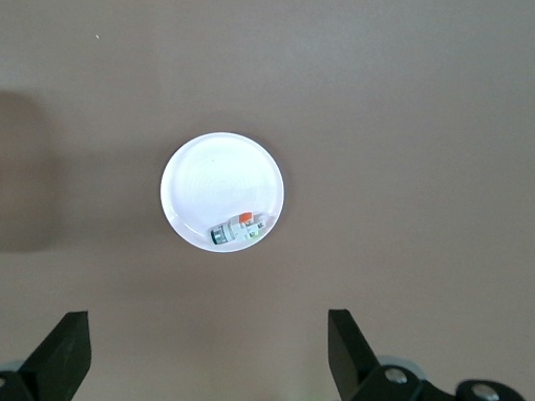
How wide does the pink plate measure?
~18.5cm.

